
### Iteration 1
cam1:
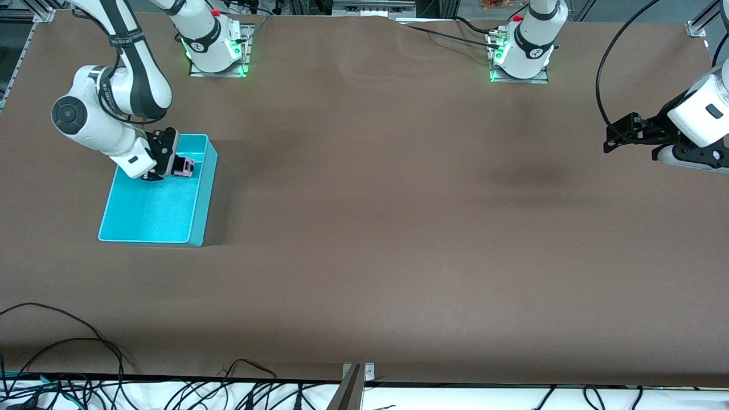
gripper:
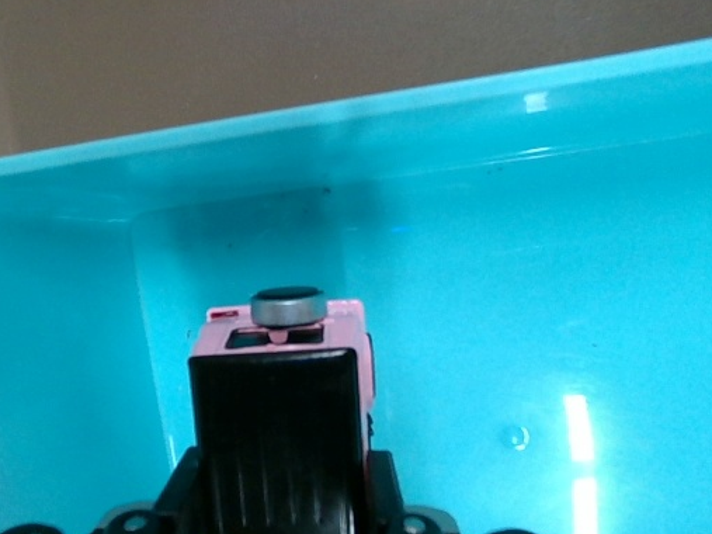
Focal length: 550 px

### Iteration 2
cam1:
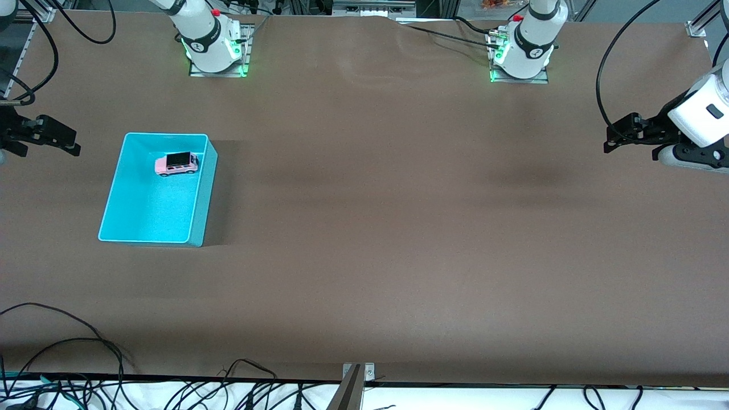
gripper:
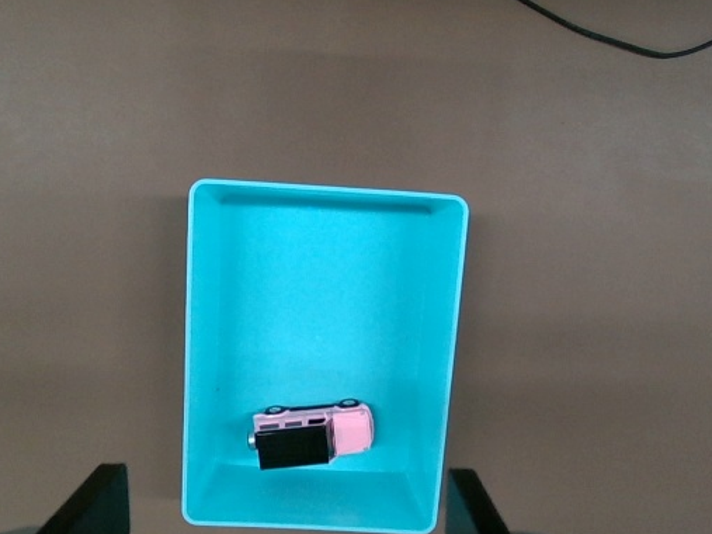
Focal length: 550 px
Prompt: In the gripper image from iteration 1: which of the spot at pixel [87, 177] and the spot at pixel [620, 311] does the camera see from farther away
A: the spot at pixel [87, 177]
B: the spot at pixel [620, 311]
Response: B

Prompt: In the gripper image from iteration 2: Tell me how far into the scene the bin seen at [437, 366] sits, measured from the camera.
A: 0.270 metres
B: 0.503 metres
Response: B

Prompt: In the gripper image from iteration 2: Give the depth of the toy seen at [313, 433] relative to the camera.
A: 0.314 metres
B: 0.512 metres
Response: B

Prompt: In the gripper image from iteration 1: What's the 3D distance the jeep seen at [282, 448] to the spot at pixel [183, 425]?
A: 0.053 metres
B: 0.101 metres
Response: B

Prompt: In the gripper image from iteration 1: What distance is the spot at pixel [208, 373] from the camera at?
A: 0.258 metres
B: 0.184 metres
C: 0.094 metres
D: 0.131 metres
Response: D

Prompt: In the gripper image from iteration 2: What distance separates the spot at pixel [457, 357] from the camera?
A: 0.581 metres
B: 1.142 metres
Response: A

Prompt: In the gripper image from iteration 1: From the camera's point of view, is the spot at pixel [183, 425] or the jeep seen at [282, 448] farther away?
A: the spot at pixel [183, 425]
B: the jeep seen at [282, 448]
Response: A

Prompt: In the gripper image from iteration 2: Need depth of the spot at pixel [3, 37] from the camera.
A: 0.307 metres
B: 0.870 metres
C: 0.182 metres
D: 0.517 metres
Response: D

